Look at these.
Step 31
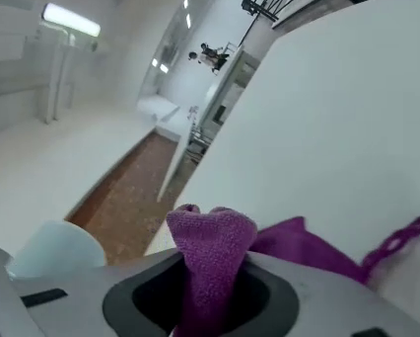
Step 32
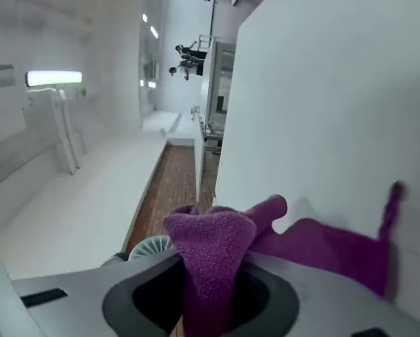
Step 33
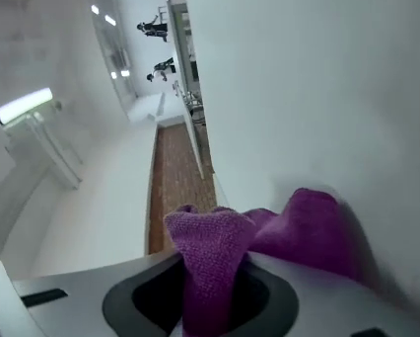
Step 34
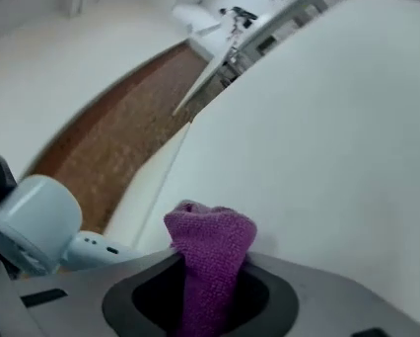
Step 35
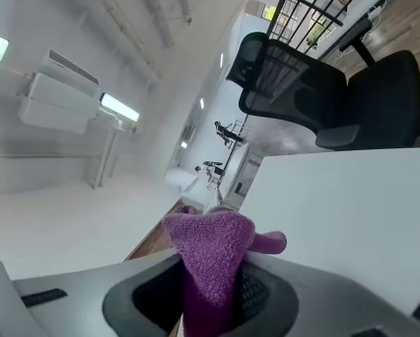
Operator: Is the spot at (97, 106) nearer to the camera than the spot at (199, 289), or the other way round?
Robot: The spot at (199, 289)
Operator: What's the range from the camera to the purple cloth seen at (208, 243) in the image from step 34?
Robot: 3.1in
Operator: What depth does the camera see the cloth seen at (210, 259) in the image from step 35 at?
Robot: 2.9in
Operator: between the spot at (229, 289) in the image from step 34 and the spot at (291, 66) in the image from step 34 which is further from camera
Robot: The spot at (291, 66) in the image from step 34
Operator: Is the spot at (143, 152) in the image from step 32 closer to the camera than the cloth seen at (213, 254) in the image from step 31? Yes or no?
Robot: No
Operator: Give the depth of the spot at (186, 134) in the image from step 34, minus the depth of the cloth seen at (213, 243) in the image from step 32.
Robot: 15.1in
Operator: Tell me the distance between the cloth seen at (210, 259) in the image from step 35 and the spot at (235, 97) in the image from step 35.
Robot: 243.3in
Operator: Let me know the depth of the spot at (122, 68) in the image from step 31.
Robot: 103.7in
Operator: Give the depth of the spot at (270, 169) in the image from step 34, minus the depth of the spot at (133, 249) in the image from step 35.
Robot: -51.4in
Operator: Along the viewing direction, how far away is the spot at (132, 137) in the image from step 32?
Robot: 134.3in
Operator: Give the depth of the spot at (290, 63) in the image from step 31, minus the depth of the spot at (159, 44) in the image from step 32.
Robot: -168.9in
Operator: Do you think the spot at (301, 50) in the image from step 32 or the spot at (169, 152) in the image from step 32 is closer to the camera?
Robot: The spot at (301, 50) in the image from step 32
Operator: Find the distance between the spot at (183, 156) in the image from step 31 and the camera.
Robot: 40.8in
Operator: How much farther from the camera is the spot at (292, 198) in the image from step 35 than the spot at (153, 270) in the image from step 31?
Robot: 14.1in
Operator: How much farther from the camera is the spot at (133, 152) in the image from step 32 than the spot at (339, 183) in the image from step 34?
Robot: 102.6in
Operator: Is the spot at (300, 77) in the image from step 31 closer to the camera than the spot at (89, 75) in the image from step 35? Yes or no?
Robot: Yes
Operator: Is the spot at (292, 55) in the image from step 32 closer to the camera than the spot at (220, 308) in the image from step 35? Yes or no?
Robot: No
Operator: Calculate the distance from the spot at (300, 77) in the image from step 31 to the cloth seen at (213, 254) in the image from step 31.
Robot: 9.2in
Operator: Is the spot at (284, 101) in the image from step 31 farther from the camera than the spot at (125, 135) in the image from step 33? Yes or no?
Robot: No
